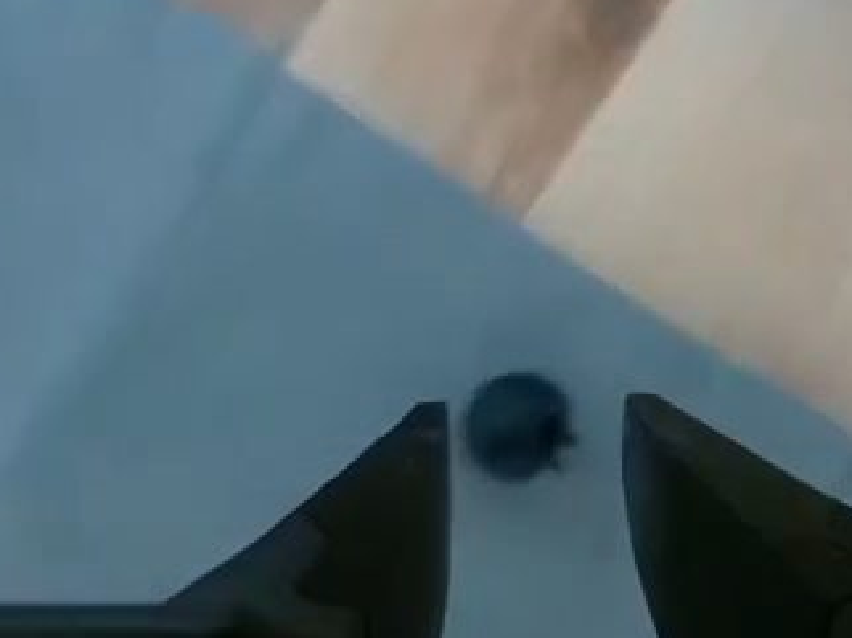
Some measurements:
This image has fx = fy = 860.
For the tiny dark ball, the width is 0.016 m.
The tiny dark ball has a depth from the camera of 0.129 m.
